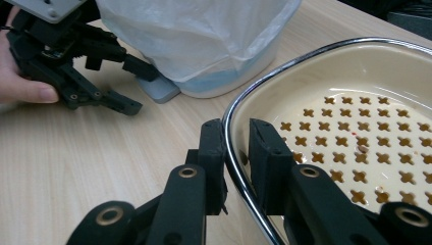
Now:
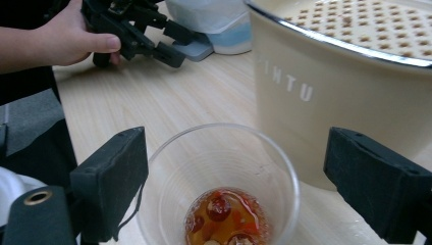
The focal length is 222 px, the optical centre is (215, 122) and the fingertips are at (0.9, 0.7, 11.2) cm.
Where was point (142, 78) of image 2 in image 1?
[94, 120]
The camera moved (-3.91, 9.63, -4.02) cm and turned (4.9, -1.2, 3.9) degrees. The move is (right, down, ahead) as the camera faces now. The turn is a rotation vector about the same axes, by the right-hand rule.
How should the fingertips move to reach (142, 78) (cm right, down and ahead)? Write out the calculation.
In image 1: (94, 120)
Lens distortion: small
Corrected for the turn = (94, 120) rotated by (-4.9, 1.2, -3.9) degrees = (100, 147)
Disparity in y = 147 - 78 = 69 px
Pixels from centre = 147 - 122 = 25 px
Depth = (focal length * move down - pixels from centre * move ahead) / disparity = (222 * 9.63 - 25 * (-4.02)) / 69 = (2137.86 - (-100.5)) / 69 = 2238.36 / 69 = 32.4 cm
Right of the camera = (x - centre x) * depth / focal length = (142 - 215) * 32.4 / 222 = -10.7 cm
Down from the camera = (y - centre y) * depth / focal length = (78 - 122) * 32.4 / 222 = -6.4 cm
Offset = (right, down, depth) - fingertips = (-10.7, -6.4, 32.4) - (0.9, 0.7, 11.2) = (-11.6, -7.1, 21.2) cm
Would the fingertips close on that exact spot? no
